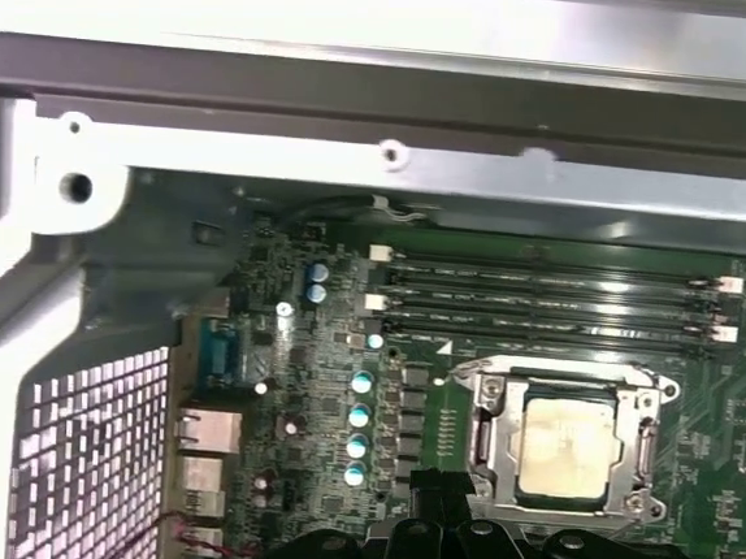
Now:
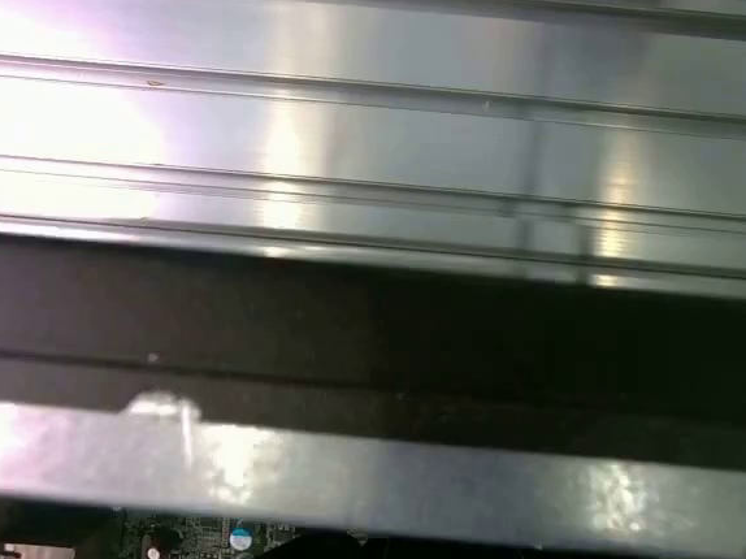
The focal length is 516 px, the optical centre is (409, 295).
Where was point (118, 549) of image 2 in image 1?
[256, 429]
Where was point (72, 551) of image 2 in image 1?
[239, 416]
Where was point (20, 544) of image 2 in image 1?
[199, 409]
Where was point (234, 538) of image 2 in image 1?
[354, 416]
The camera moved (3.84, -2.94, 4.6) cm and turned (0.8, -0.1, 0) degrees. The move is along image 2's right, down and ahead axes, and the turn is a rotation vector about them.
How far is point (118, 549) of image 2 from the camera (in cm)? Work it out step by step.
Match in image 1: (256, 429)
Lens distortion: small
Corrected for the turn = (256, 429) rotated by (-0.8, 0.1, 0) degrees = (256, 437)
Shift in x = 256 - 118 = 138 px
Pixels from centre = 256 - 409 = -153 px
Depth = (focal length * move right - pixels from centre * move ahead) / shift = (516 * 3.84 - (-153) * 4.6) / 138 = (1981.44 - (-703.8)) / 138 = 2685.24 / 138 = 19.5 cm
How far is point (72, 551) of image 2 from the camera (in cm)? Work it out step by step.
Match in image 1: (239, 416)
Lens distortion: small
Corrected for the turn = (239, 416) rotated by (-0.8, 0.1, 0) degrees = (239, 424)
Shift in x = 239 - 72 = 167 px
Pixels from centre = 239 - 409 = -170 px
Depth = (focal length * move right - pixels from centre * move ahead) / shift = (516 * 3.84 - (-170) * 4.6) / 167 = (1981.44 - (-782)) / 167 = 2763.44 / 167 = 16.5 cm
